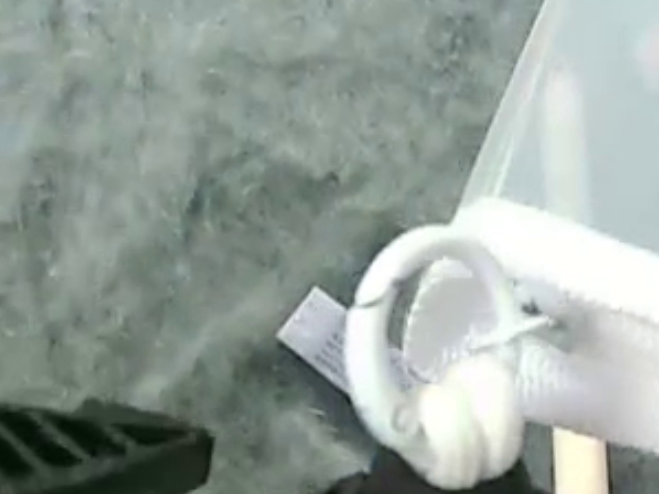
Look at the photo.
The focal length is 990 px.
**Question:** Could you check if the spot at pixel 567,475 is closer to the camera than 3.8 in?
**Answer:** No

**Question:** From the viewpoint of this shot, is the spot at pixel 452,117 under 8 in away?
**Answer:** No

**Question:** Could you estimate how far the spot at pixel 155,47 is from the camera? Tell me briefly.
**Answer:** Looks like 11.5 in.

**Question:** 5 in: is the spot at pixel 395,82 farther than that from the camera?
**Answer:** Yes

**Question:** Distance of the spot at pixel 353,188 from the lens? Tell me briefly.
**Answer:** Maybe 10.5 in.

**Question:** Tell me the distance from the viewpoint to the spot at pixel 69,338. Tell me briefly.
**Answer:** Close to 10.4 in.

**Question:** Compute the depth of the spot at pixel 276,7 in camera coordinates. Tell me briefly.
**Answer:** The spot at pixel 276,7 sits about 11.4 in away.

